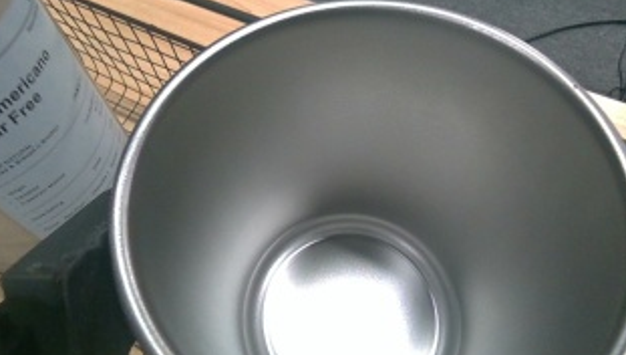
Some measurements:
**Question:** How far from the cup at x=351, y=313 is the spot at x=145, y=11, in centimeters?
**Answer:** I get 31.7 cm.

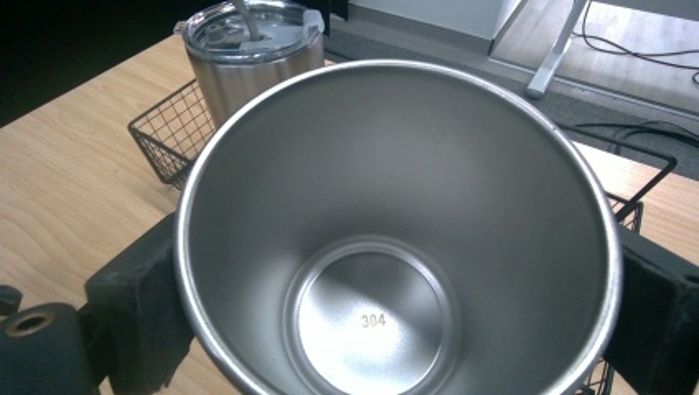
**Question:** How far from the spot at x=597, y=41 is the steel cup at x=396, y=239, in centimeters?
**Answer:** I get 217.3 cm.

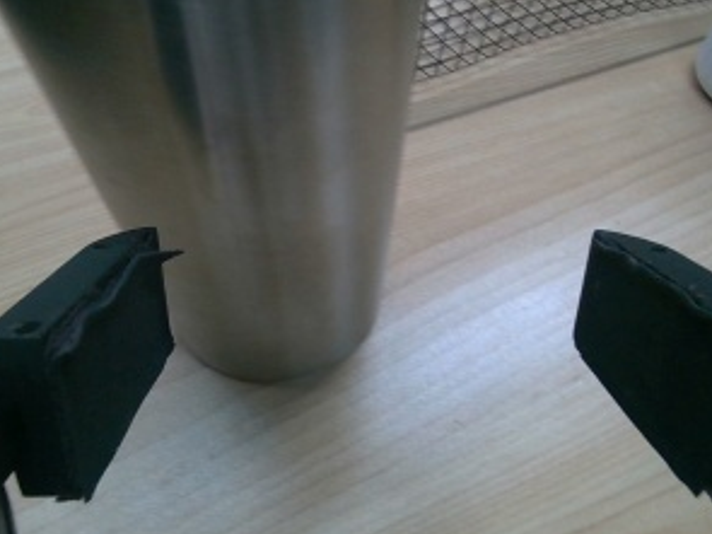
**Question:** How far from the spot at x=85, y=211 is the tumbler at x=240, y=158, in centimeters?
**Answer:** I get 17.0 cm.

